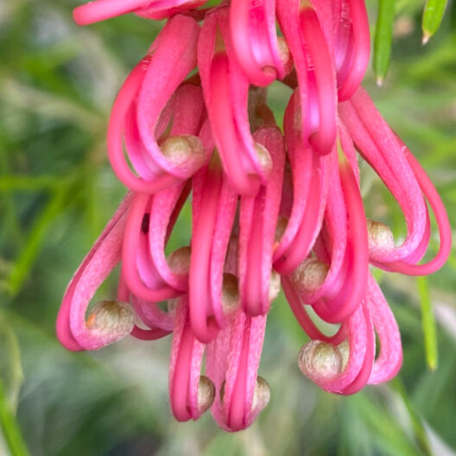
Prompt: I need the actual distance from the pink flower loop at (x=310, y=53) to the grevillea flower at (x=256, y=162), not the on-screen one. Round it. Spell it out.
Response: One centimetre.

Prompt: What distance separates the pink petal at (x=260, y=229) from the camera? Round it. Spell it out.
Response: Eight centimetres.

